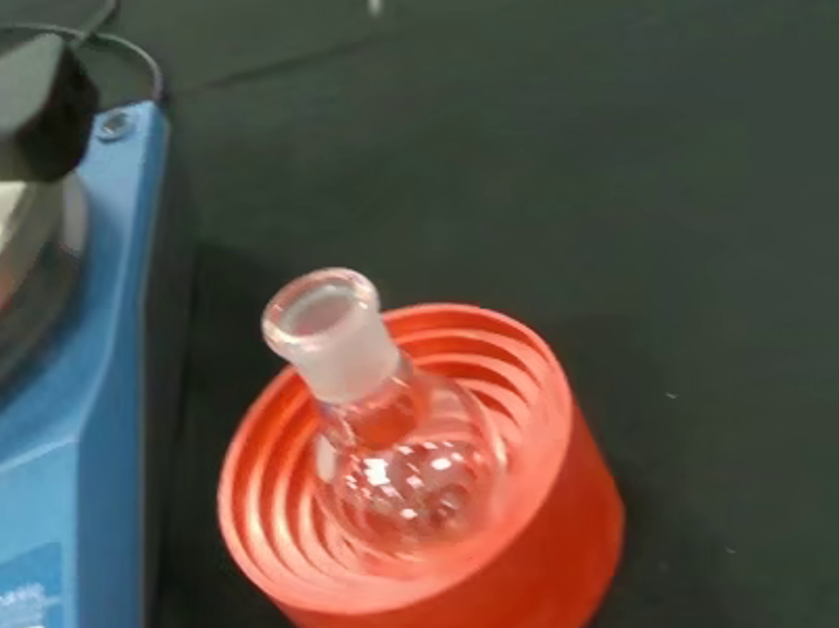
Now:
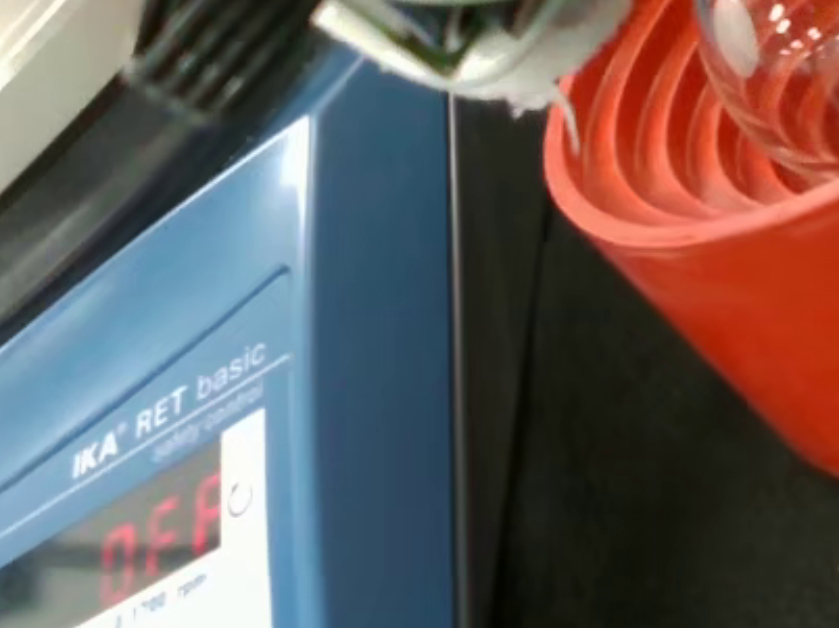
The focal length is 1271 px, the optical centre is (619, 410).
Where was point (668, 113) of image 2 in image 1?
[290, 485]
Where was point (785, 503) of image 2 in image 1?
out of view
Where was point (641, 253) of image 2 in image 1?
[276, 599]
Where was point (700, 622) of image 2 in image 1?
out of view
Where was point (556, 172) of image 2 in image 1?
[230, 525]
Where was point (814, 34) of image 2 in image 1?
[371, 485]
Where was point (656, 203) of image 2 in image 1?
[281, 550]
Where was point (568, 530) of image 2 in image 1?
out of view
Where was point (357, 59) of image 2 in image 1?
[98, 389]
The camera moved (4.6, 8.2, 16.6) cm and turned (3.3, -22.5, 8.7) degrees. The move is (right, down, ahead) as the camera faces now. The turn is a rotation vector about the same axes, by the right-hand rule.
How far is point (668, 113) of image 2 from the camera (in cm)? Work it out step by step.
Match in image 1: (290, 485)
Lens distortion: small
Corrected for the turn = (290, 485) rotated by (-3.3, 22.5, -8.7) degrees = (816, 568)
Shift in y = 568 - 113 = 455 px
Pixels from centre = 568 - 410 = 158 px
Depth = (focal length × move down - pixels from centre × move ahead) / shift = (1271 × 8.2 - 158 × 16.6) / 455 = (10422.2 - 2622.8) / 455 = 7799.4 / 455 = 17.1 cm
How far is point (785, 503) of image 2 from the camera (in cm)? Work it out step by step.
Match in image 1: out of view, so can't triangulate
Depth by eye ≈ 16.9 cm
